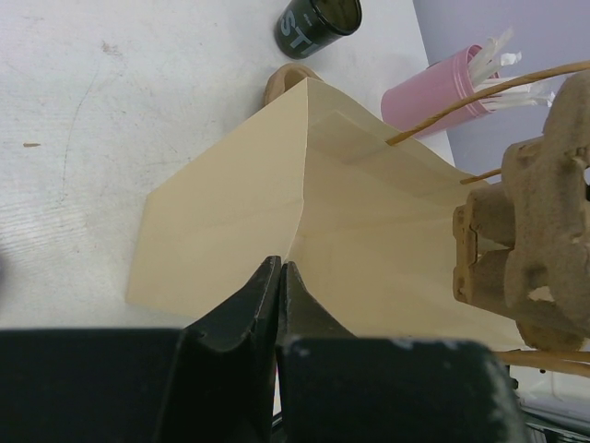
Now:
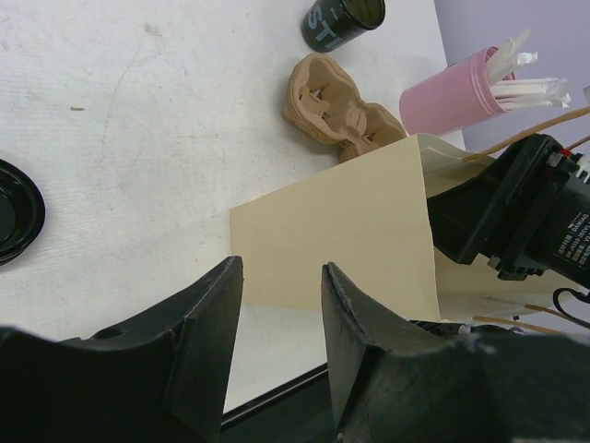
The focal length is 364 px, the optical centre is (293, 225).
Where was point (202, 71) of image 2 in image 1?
[169, 90]
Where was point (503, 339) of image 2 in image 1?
on the gripper
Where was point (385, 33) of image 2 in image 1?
[364, 35]
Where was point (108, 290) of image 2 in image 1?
hidden
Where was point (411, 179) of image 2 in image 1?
moved
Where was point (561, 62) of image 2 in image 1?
[543, 55]
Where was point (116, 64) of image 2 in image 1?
[72, 90]
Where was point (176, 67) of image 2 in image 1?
[140, 89]
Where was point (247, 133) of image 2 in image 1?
hidden
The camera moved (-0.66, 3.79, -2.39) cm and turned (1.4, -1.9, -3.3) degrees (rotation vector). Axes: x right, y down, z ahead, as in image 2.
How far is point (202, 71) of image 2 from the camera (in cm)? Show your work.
Match in image 1: (169, 90)
Lens distortion: small
Corrected for the turn = (169, 90) rotated by (-1.4, 1.9, 3.3) degrees = (191, 95)
Disparity in y = 95 - 71 = 24 px
Pixels from centre = 95 - 225 = -130 px
Depth = (focal length * move down - pixels from centre * move ahead) / disparity = (364 * 3.79 - (-130) * (-2.39)) / 24 = (1379.56 - 310.7) / 24 = 1068.86 / 24 = 44.5 cm
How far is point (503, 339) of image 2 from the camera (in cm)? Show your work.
Match in image 1: it moves with the camera, so can't triangulate
Depth ~ 3.3 cm
